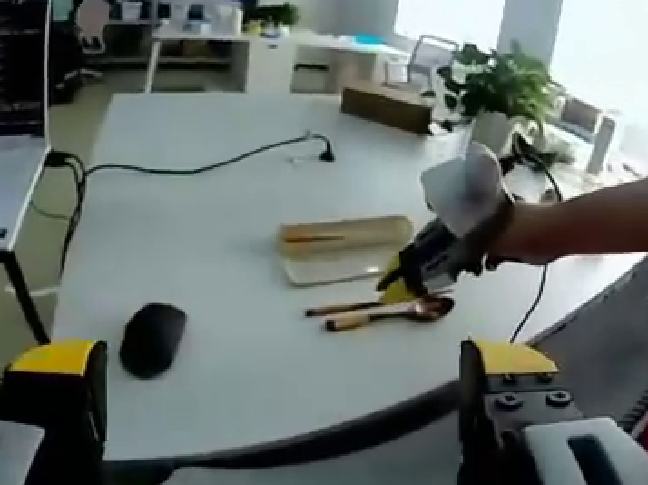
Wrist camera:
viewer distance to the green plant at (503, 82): 105 cm
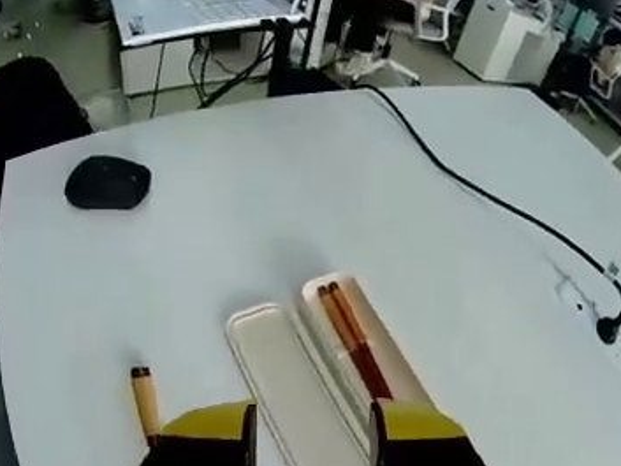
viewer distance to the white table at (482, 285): 37 cm
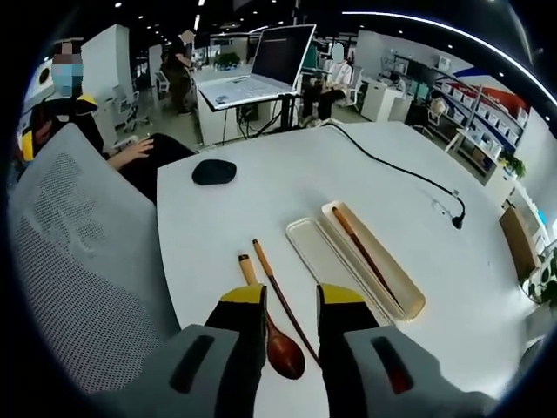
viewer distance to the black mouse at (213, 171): 36 cm
